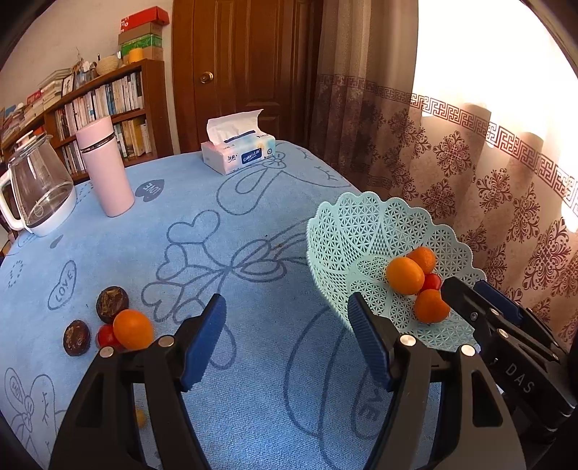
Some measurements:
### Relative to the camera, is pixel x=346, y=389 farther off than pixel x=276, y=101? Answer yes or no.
No.

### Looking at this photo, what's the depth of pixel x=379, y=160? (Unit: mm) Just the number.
837

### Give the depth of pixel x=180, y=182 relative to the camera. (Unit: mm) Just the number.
358

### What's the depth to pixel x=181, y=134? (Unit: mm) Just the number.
1095

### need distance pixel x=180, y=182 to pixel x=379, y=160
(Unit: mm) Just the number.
788

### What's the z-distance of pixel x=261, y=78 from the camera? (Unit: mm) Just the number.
971

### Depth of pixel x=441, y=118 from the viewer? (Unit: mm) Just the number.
426

